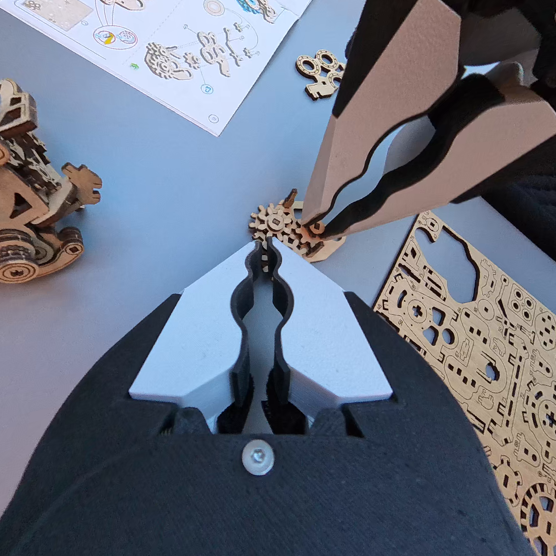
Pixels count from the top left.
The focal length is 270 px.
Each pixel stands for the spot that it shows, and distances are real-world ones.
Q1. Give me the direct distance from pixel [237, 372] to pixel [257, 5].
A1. ~27.4 cm

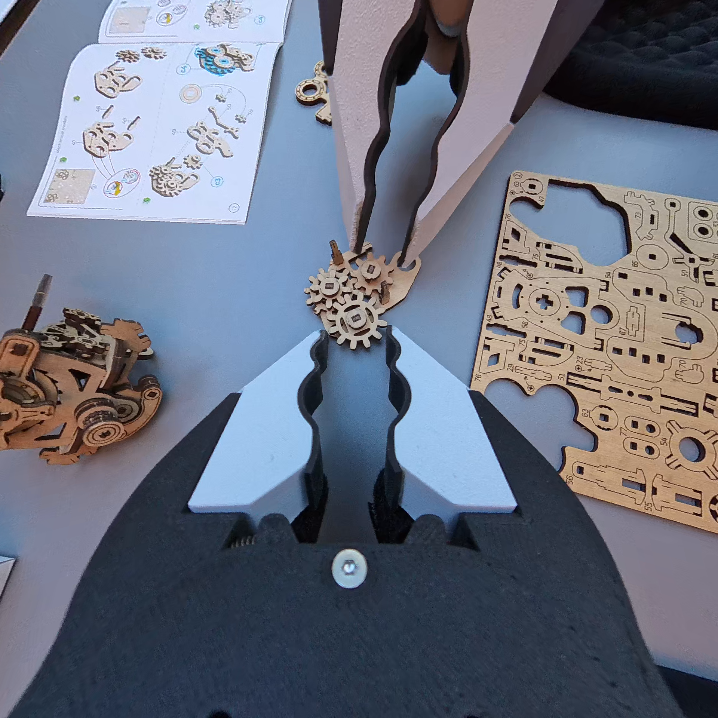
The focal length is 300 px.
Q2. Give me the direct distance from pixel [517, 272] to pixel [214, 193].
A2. ~18.3 cm

